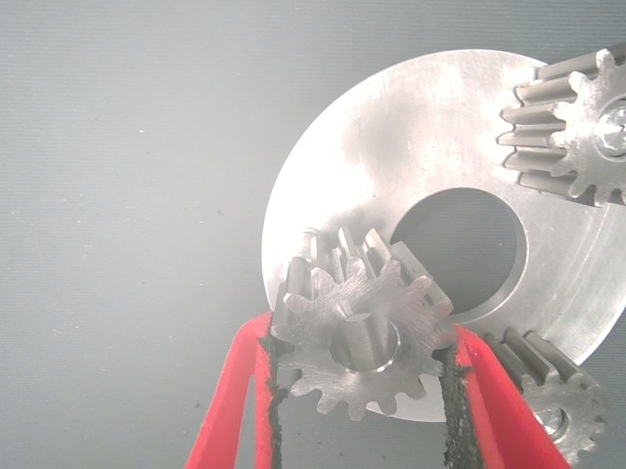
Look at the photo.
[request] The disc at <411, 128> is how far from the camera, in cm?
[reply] 11.8 cm.
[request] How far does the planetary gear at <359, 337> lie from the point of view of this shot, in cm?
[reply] 9.1 cm.
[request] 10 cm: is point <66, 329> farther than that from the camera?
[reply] Yes.
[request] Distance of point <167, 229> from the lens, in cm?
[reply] 13.4 cm.
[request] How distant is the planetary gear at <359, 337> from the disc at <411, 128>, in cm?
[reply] 6.7 cm.
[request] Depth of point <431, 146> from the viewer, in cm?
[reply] 11.9 cm.
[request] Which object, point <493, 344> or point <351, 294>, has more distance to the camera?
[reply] Point <493, 344>.
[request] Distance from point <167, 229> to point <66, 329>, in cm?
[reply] 5.8 cm.
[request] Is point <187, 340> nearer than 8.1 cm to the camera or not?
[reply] No.
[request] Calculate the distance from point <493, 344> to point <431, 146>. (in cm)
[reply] 7.3 cm.
